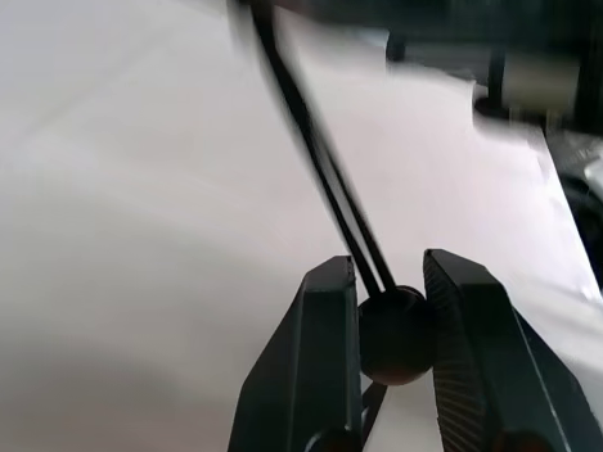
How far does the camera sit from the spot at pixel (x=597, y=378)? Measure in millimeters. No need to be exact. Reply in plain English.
The spot at pixel (x=597, y=378) lies at roughly 279 mm from the camera.
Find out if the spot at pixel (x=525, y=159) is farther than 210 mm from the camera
yep
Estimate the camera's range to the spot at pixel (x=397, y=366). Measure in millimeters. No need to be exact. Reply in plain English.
The spot at pixel (x=397, y=366) appears at a camera distance of 88 mm.
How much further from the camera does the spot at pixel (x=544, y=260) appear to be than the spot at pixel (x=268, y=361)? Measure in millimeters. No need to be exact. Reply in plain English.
Seen from the camera, the spot at pixel (x=544, y=260) lies further off than the spot at pixel (x=268, y=361) by about 285 mm.
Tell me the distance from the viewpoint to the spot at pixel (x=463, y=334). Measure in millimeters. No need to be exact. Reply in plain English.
The distance from the camera to the spot at pixel (x=463, y=334) is 68 mm.
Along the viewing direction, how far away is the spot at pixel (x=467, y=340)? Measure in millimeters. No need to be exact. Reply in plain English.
Measured from the camera, the spot at pixel (x=467, y=340) is 66 mm away.
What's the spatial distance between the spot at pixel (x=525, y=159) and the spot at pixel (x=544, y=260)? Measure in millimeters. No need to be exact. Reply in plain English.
The direct distance between the spot at pixel (x=525, y=159) and the spot at pixel (x=544, y=260) works out to 153 mm.
